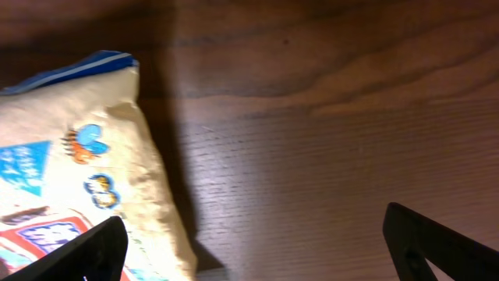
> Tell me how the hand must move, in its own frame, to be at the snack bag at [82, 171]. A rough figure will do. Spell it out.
Seventy-eight millimetres to the left / eight millimetres up / twenty-nine millimetres forward.
